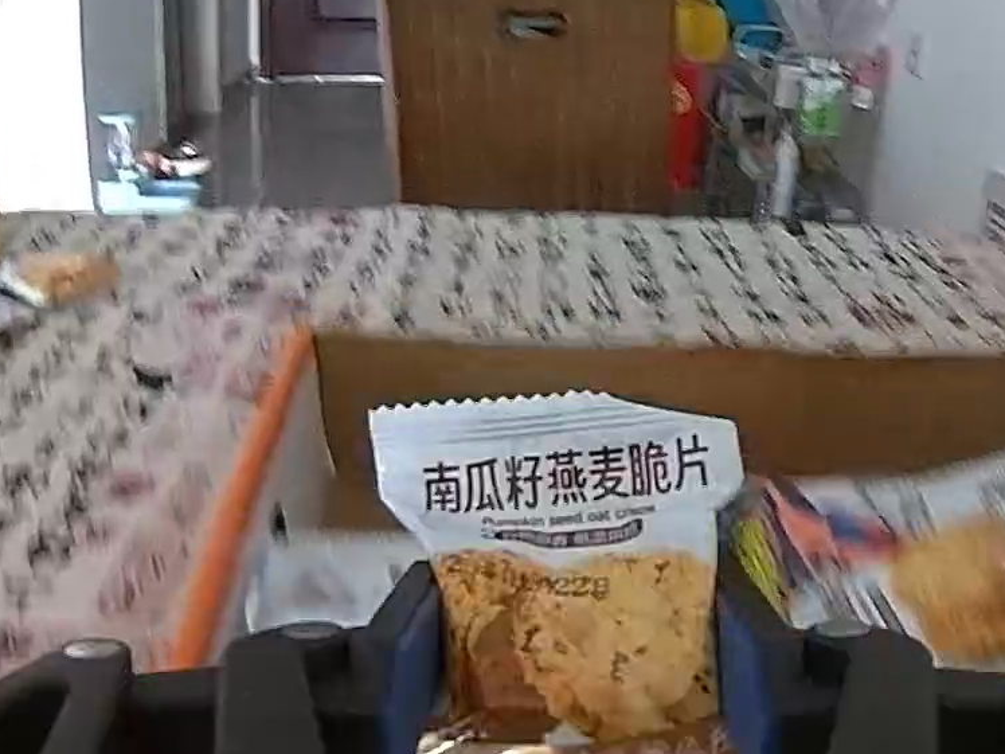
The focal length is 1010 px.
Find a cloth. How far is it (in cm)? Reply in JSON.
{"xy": [54, 523], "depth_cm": 35.6}
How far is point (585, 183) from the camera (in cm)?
126.8
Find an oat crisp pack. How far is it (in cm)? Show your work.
Position in the image: (562, 516)
Edge pixels: (552, 397), (578, 732)
Span in the image = √((578 − 552)² + (732 − 397)²) = 336 px
Real span ≈ 4.9 cm
Distance = focal length × real span / span in the image = 1010 × 4.9 / 336 = 14.7 cm
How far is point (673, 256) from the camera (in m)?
0.671
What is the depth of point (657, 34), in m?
1.253
